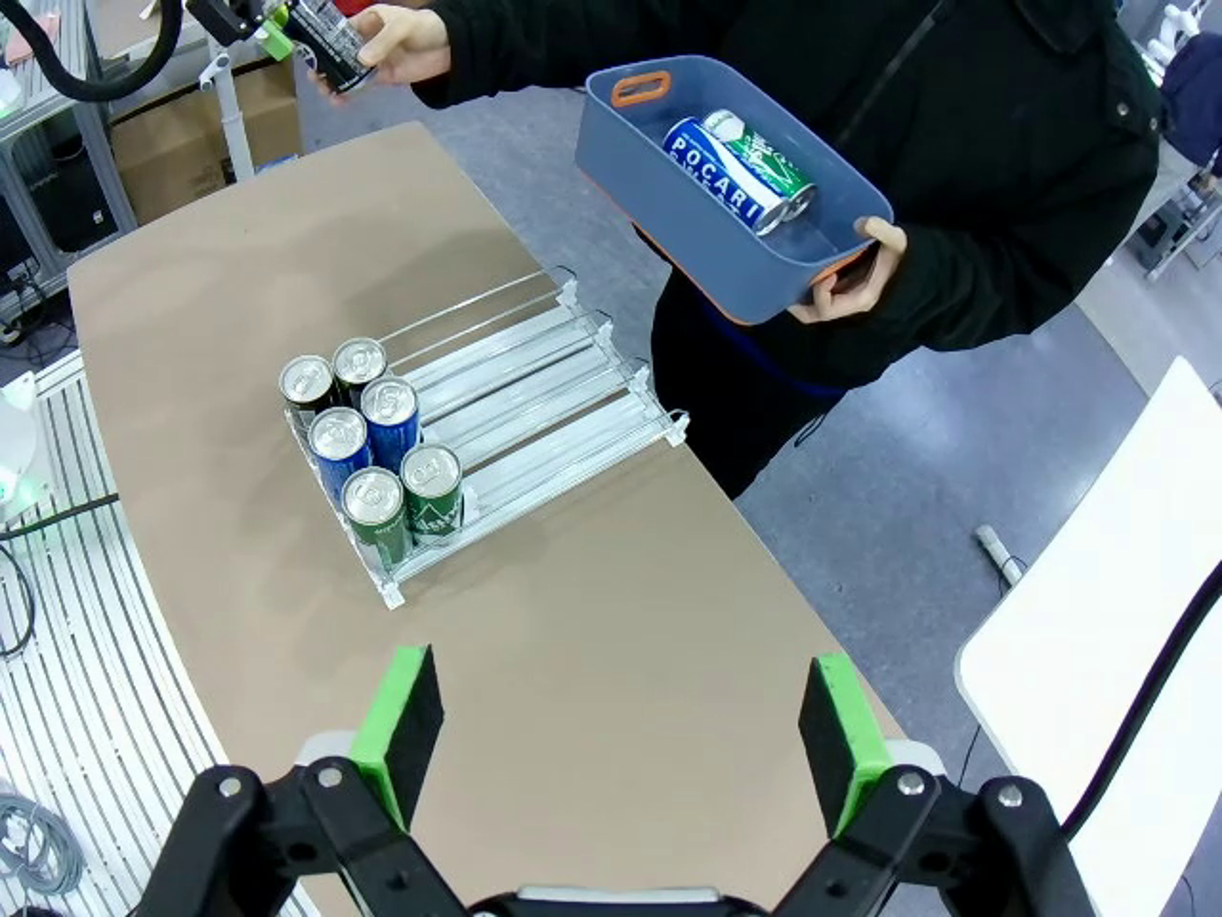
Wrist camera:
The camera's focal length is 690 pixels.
<question>Tell me the width of the green can at 430,469 in the real world.
A) 26 mm
B) 47 mm</question>
<answer>B)</answer>
<question>distance camera the green can at 430,469
A) 1149 mm
B) 806 mm
C) 397 mm
D) 565 mm</question>
<answer>D)</answer>
